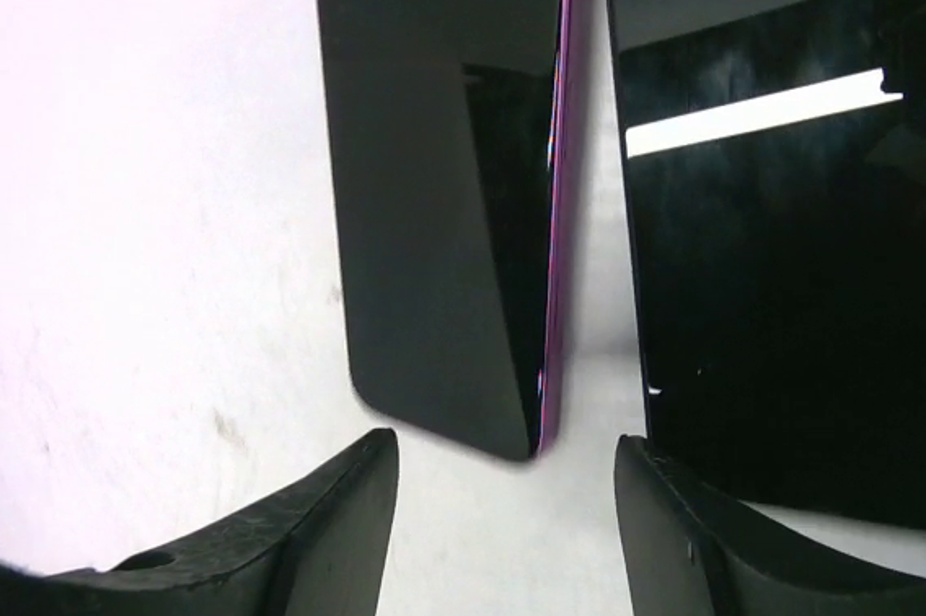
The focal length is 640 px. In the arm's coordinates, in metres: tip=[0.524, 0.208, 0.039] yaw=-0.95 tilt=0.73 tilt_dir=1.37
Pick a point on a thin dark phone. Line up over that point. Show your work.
Thin dark phone: at (444, 69)
Going straight down, the gripper lands at: (558, 405)
Error right in the image ≈ -0.031 m
Error up in the image ≈ 0.082 m
Image right, in the arm's axes = (cos(yaw), sin(yaw)) = (cos(-0.95), sin(-0.95)) = (0.582, -0.813)
Image up, in the arm's axes = (-sin(yaw), cos(yaw)) = (0.813, 0.582)
Move = error right × image right + error up × image up = -0.031 × (0.582, -0.813) + 0.082 × (0.813, 0.582) = (0.049, 0.073) m
Goal = tip + move = (0.524, 0.208) + (0.049, 0.073) = (0.573, 0.281) m
Length of the move = √(0.049² + 0.073²) = 0.088 m
Lined up to begin with (within 0.02 m)? 0.088 ≥ 0.02, so no
